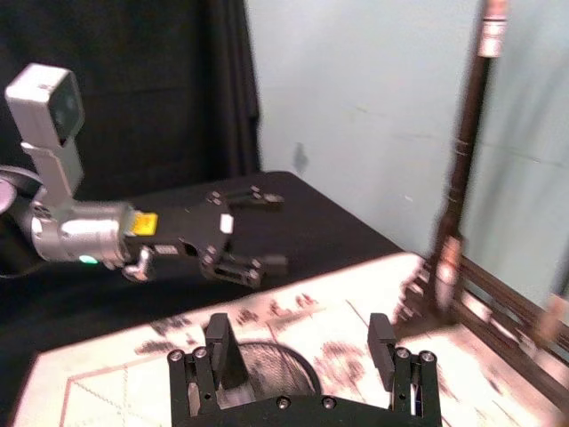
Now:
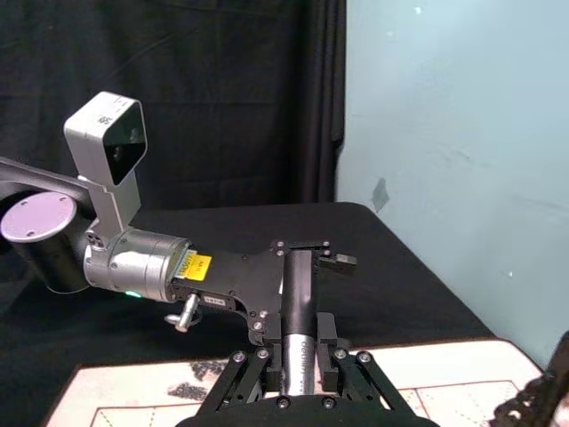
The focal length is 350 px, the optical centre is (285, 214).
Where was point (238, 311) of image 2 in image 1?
[189, 256]
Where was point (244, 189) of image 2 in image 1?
[171, 175]
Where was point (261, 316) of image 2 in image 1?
[209, 250]
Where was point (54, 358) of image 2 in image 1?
[10, 347]
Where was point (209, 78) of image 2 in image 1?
[117, 67]
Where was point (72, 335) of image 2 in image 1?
[25, 325]
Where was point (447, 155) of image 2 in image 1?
[350, 111]
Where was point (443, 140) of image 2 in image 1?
[344, 100]
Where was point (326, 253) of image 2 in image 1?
[257, 196]
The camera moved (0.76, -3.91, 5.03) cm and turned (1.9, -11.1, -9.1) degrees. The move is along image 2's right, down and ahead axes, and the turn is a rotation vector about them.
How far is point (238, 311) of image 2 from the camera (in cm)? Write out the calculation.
Match in image 1: (189, 256)
Lens distortion: small
Without the rotation = (189, 256) rotated by (-1.9, 11.1, 9.1) degrees = (252, 256)
Disparity in y = 256 - 311 = -55 px
Pixels from centre = 256 - 214 = 42 px
Depth = (focal length * move down - pixels from centre * move ahead) / disparity = (350 * (-3.91) - 42 * 5.03) / (-55) = (-1368.5 - 211.26) / (-55) = -1579.76 / (-55) = 28.7 cm
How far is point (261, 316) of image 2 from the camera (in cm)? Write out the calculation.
Match in image 1: (209, 250)
Lens distortion: small
Without the rotation = (209, 250) rotated by (-1.9, 11.1, 9.1) degrees = (272, 254)
Disparity in y = 254 - 316 = -62 px
Pixels from centre = 254 - 214 = 40 px
Depth = (focal length * move down - pixels from centre * move ahead) / disparity = (350 * (-3.91) - 40 * 5.03) / (-62) = (-1368.5 - 201.2) / (-62) = -1569.7 / (-62) = 25.3 cm
